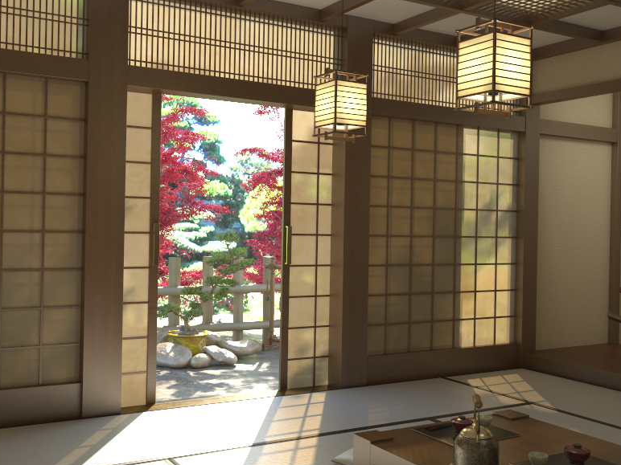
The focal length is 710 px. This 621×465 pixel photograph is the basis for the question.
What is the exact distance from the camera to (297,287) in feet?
18.8

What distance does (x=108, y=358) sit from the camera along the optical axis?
4.74m

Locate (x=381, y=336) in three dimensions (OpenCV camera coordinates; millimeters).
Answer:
(598, 881, 6048)

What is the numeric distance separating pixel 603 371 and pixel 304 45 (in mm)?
3664

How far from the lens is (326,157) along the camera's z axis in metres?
5.86

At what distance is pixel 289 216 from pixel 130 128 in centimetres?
143

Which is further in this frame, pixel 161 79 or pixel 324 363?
pixel 324 363

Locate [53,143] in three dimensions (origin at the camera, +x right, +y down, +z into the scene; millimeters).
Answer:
(-1683, -585, 4608)

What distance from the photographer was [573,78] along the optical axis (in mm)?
6419

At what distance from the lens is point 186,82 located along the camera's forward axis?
4994 mm

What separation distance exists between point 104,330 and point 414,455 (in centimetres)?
250

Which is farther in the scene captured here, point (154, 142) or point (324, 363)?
point (324, 363)

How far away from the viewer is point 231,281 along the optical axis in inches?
296

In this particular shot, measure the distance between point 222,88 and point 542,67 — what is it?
3249mm

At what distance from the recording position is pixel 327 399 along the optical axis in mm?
5335

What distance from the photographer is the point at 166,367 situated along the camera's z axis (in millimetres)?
6886

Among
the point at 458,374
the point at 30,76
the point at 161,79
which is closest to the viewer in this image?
the point at 30,76

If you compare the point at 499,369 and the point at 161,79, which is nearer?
the point at 161,79

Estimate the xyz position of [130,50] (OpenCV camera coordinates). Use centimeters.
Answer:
(-124, -126, 487)

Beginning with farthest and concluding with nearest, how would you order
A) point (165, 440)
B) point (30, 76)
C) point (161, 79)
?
point (161, 79)
point (30, 76)
point (165, 440)

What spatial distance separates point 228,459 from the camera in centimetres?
391

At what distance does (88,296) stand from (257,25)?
2.37 metres

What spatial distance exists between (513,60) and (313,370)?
11.4 feet
